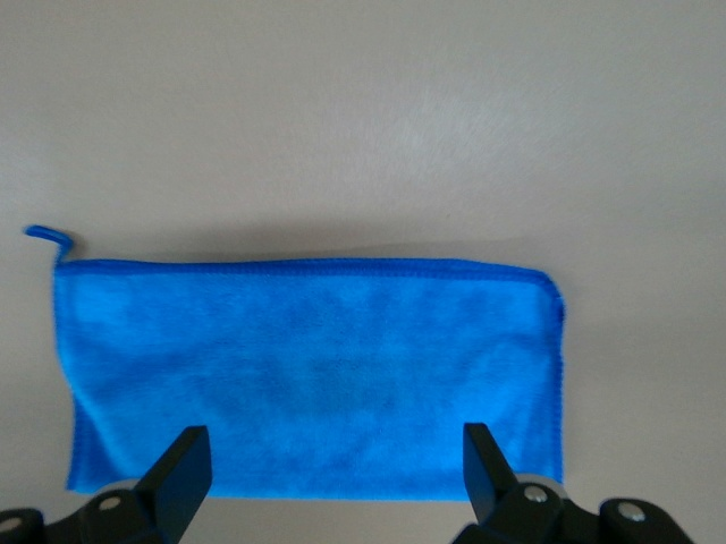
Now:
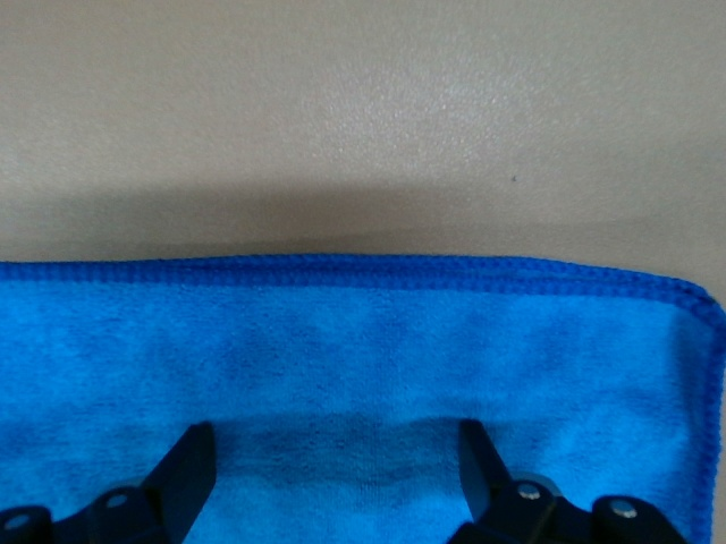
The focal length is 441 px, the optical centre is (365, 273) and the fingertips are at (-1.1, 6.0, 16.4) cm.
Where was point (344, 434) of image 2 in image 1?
[355, 360]
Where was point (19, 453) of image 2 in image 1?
[175, 370]
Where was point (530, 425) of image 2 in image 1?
[461, 354]
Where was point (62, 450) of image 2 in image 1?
[197, 369]
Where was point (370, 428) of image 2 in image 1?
[370, 356]
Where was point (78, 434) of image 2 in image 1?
[206, 360]
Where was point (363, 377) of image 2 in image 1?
[366, 327]
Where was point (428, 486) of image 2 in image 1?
[404, 394]
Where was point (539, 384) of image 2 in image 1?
[465, 330]
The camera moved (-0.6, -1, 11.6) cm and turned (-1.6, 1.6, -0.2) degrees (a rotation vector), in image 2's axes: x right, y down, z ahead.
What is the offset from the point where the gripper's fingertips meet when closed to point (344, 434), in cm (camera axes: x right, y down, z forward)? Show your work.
Same point in image 1: (355, 360)
Lens distortion: small
With the camera's turn undone = (355, 360) rotated by (1.6, -1.6, 0.2) degrees = (342, 347)
Shift in y = 347 - 434 = -87 px
Pixels from centre = 347 - 273 = 74 px
Depth = (focal length × move down - pixels from centre × move ahead) / shift = (441 × (-1) - 74 × 11.6) / (-87) = (-441 - 858.4) / (-87) = -1299.4 / (-87) = 14.9 cm
Right of the camera = (x - centre x) × depth / focal length = (344 - 365) × 14.9 / 441 = -0.7 cm
Down from the camera = (y - centre y) × depth / focal length = (434 - 273) × 14.9 / 441 = 5.4 cm
From the fingertips = (right, down, depth) - fingertips = (-0.7, 5.4, 14.9) - (-1.1, 6.0, 16.4) = (0.4, -0.6, -1.5) cm
Would the fingertips close on that exact spot? yes
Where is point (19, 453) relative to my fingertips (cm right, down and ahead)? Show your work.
Same point in image 1: (175, 370)
Lens distortion: small
With the camera's turn undone = (175, 370) rotated by (1.6, -1.6, 0.2) degrees = (161, 358)
Shift in x = 161 - 19 = 142 px
Pixels from centre = 161 - 365 = -204 px
Depth = (focal length × move right - pixels from centre × move ahead) / shift = (441 × (-0.6) - (-204) × 11.6) / 142 = (-264.6 - (-2366.4)) / 142 = 2101.8 / 142 = 14.8 cm
Right of the camera ≈ -11.8 cm
Down from the camera ≈ 6.1 cm
From the fingertips = (right, down, depth) - fingertips = (-11.8, 6.1, 14.8) - (-1.1, 6.0, 16.4) = (-10.7, 0.1, -1.6) cm
Would the fingertips close on that exact spot? no
